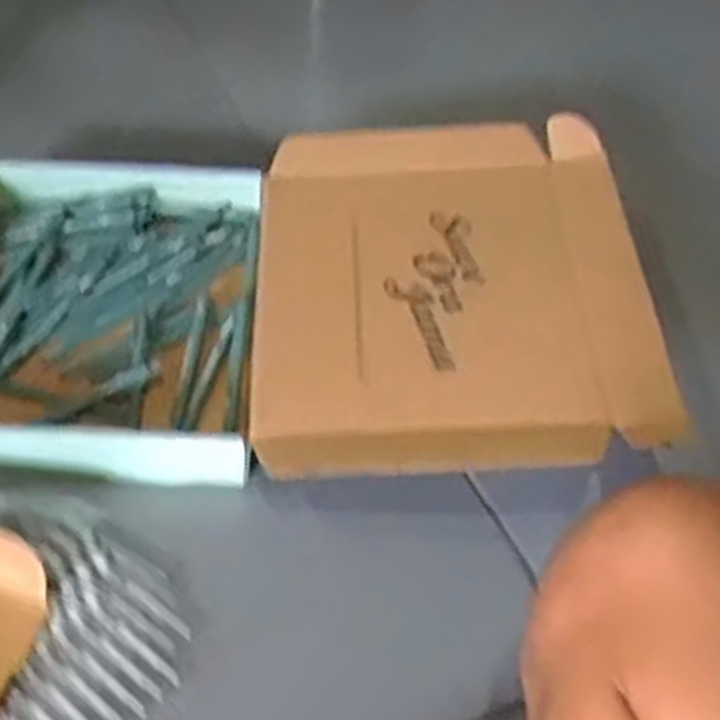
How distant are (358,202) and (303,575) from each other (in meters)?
0.329

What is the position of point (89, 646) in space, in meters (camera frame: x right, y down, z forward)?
(-0.174, 0.184, 0.665)

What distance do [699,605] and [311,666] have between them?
313 millimetres

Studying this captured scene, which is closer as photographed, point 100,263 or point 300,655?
point 300,655

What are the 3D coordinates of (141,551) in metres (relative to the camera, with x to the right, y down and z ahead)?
(-0.152, 0.133, 0.715)

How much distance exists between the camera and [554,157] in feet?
3.002

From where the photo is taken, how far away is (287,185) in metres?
0.905

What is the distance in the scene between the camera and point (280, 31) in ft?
5.133

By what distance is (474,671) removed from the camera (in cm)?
70.1

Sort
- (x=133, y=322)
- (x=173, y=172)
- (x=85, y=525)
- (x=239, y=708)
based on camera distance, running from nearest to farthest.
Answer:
1. (x=239, y=708)
2. (x=85, y=525)
3. (x=133, y=322)
4. (x=173, y=172)

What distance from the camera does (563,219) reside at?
854 mm

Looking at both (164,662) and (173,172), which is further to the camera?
(173,172)

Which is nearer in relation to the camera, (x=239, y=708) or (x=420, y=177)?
(x=239, y=708)

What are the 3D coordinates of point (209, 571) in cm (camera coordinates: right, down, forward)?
(-10.3, 14.5, 70.8)

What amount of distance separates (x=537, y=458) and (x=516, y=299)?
136 mm

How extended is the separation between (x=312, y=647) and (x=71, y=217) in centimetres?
43.3

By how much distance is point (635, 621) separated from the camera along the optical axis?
453 millimetres

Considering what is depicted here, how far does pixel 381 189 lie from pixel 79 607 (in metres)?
0.427

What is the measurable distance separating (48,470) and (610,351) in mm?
415

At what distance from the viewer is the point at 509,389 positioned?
744 mm

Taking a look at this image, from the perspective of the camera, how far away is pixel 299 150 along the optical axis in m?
0.933

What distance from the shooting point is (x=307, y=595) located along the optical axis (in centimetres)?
70.4

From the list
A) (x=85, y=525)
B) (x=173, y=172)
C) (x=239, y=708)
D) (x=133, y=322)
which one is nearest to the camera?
(x=239, y=708)
